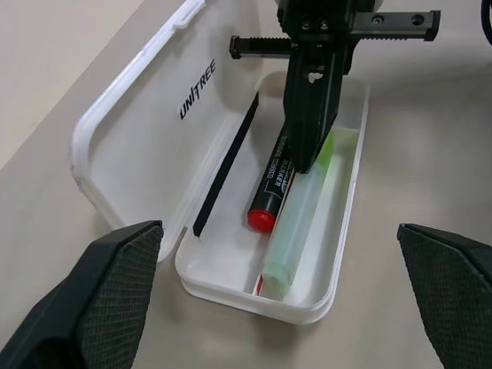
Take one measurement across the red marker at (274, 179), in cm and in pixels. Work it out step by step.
Physical size ≈ 1.7 cm
Edges: (263, 175), (289, 186)
Size in the image = √((289 − 263)² + (186 − 175)²) = 28 px
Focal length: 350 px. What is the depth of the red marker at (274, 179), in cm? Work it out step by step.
Distance from the camera = focal length × physical size ÷ size in the image = 350 × 1.7 ÷ 28 = 21.2 cm
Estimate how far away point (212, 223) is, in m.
0.21
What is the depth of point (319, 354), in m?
0.16
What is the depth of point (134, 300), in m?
0.08
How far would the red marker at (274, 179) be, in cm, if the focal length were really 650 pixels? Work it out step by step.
Distance from the camera = focal length × physical size ÷ size in the image = 650 × 1.7 ÷ 28 = 39.5 cm
